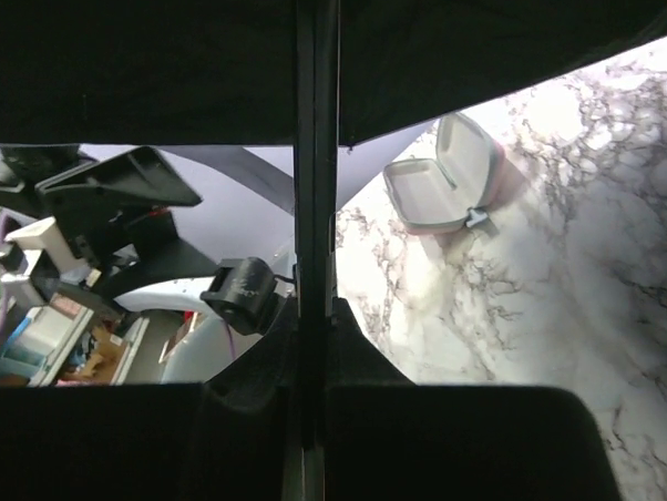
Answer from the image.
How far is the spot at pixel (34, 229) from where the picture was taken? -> Approx. 38.9 centimeters.
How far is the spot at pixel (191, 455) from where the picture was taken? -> Approx. 3.4 centimeters.
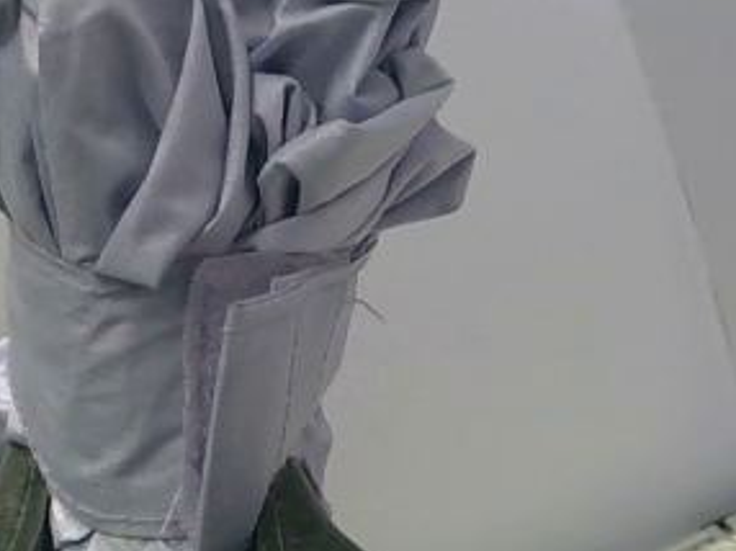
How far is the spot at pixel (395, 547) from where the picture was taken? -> Approx. 86.9 centimeters.
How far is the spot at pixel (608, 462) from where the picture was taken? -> Approx. 89.9 centimeters.
